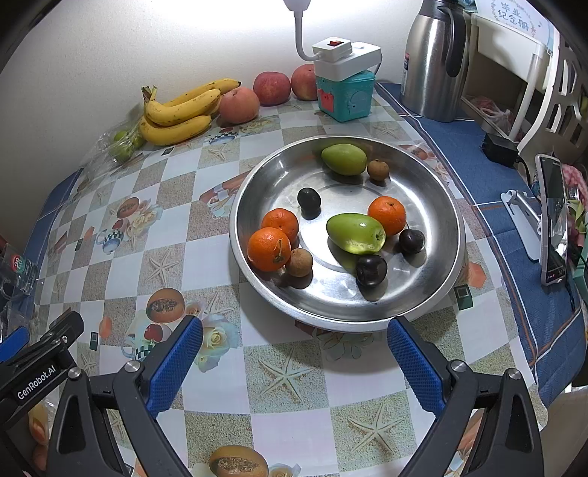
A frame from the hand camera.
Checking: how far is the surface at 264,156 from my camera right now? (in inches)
Roughly 12.3 inches.
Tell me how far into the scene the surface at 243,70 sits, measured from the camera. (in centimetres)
Roughly 40.1 centimetres.
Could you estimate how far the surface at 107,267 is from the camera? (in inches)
Roughly 9.8 inches.
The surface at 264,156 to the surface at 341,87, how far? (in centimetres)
Roughly 15.9 centimetres.
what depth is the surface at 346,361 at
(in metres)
Roughly 0.169 metres.
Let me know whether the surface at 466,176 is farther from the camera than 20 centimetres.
Yes.
